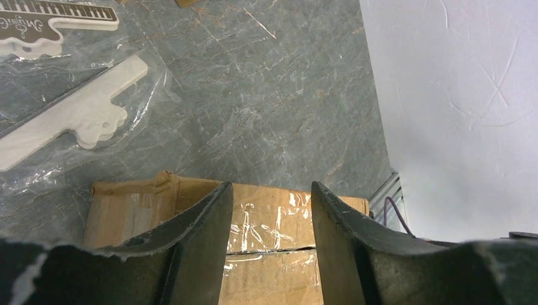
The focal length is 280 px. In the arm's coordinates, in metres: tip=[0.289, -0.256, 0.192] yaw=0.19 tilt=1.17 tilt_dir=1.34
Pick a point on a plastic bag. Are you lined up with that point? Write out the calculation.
Plastic bag: pixel (34, 177)
Where the gripper would land if it went straight down: (243, 187)
Gap right in the picture ≈ -0.087 m
Gap up in the picture ≈ 0.009 m
Picture right, in the arm's axes = (cos(yaw), sin(yaw)) = (cos(0.19), sin(0.19)) = (0.982, 0.189)
Picture up, in the arm's axes = (-sin(yaw), cos(yaw)) = (-0.189, 0.982)
Move = gap right · picture right + gap up · picture up = -0.087 · (0.982, 0.189) + 0.009 · (-0.189, 0.982) = (-0.087, -0.008) m
Target = tip + move = (0.289, -0.256) + (-0.087, -0.008) = (0.202, -0.264) m
Distance to move = √((-0.087)² + (-0.008)²) = 0.087 m
Lined up (within 0.02 m)? 0.087 ≥ 0.02, so no
